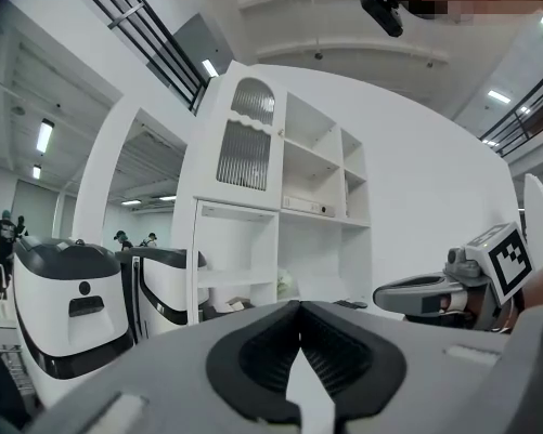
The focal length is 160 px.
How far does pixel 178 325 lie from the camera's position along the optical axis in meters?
0.897

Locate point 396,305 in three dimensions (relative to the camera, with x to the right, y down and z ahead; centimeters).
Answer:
(13.3, 9.7, 13.2)

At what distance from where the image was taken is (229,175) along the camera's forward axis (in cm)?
52.5

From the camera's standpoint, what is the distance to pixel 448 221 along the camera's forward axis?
1.961 ft

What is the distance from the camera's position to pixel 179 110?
68.31 inches

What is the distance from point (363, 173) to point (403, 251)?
0.574m

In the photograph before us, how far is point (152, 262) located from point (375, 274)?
1450 mm

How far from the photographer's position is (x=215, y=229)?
1.530m

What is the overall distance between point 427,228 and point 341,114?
45.53 inches

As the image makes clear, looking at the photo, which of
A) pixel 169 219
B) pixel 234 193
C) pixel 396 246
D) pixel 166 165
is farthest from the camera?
pixel 169 219

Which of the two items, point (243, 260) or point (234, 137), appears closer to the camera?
point (234, 137)

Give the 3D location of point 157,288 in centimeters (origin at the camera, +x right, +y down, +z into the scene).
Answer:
(-75.1, 45.1, 92.3)

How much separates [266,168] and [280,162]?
0.229 feet

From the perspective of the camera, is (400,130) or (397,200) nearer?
(397,200)

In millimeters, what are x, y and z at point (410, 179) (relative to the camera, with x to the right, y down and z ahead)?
(871, -255, 810)

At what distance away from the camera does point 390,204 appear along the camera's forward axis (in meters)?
0.857

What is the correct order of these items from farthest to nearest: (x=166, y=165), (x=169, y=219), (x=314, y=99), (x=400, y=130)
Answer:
(x=169, y=219) → (x=166, y=165) → (x=314, y=99) → (x=400, y=130)

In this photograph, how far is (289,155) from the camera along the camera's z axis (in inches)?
30.61

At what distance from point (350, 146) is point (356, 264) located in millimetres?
857

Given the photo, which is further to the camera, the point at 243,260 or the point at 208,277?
the point at 243,260

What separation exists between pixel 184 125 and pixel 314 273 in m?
2.257

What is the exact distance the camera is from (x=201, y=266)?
4.126 feet

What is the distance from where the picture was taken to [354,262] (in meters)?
0.978
